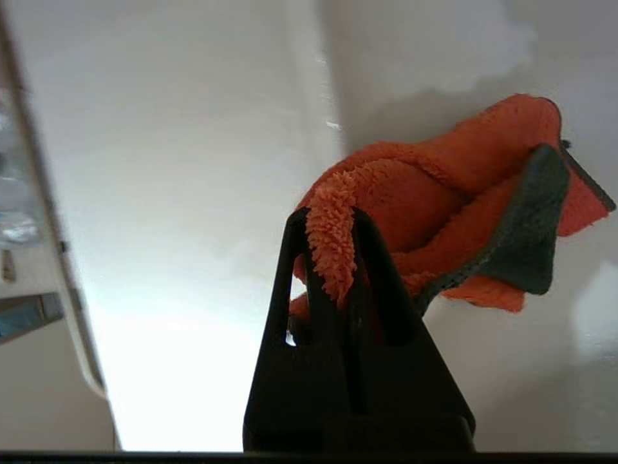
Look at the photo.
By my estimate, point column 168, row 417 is 31.9 cm from the camera.
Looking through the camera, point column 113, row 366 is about 32.9 cm away.
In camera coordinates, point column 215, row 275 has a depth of 29.1 cm.
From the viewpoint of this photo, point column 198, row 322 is 30.0 cm away.
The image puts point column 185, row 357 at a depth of 30.7 cm.
